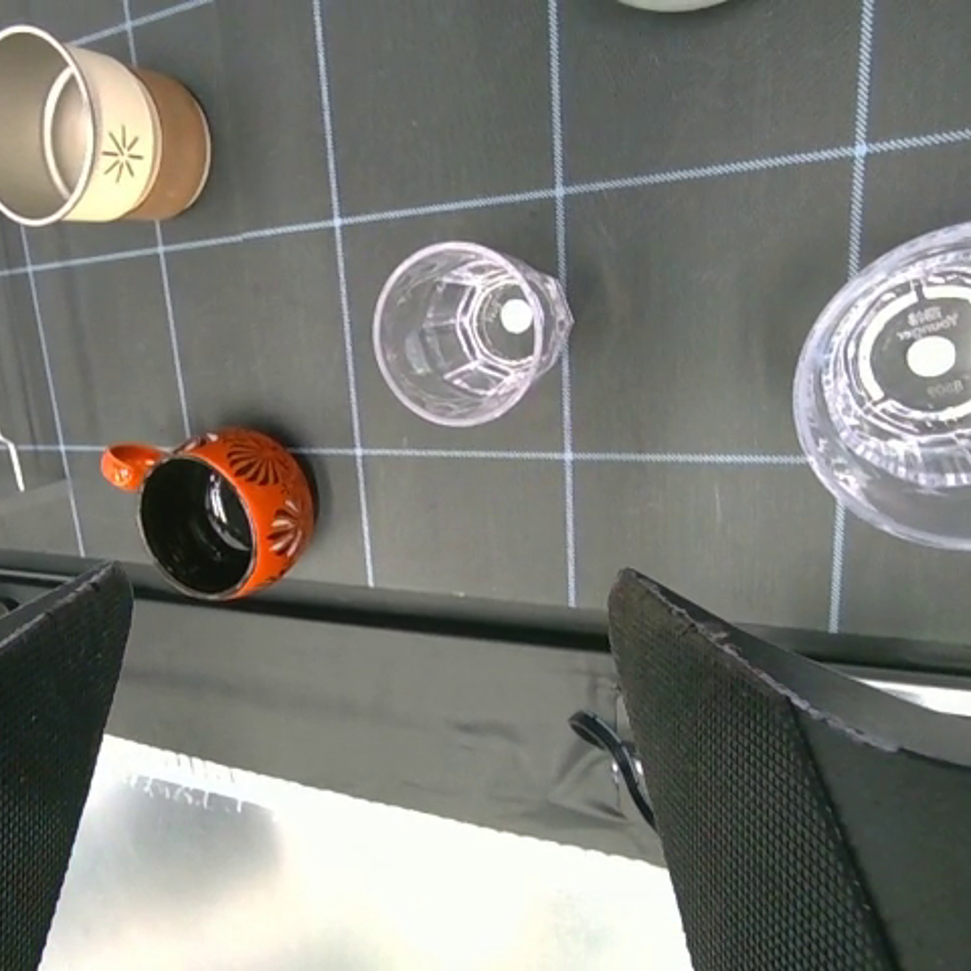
On which side of the gripper does the cream-coloured cup at pixel (x=65, y=136) appear in the picture, right or left?
Answer: Left
State whether the orange cup at pixel (x=249, y=494) appears to the left or right of the gripper in the photo.
Answer: Left
As seen in the frame, should the cream-coloured cup at pixel (x=65, y=136) be carried up or down to reach the orange cup at pixel (x=249, y=494)?
Answer: Down
Would advancing the gripper 8.5 in along its pointing direction carry the fingertips beyond the point level with the cream-coloured cup at pixel (x=65, y=136)?
Answer: No
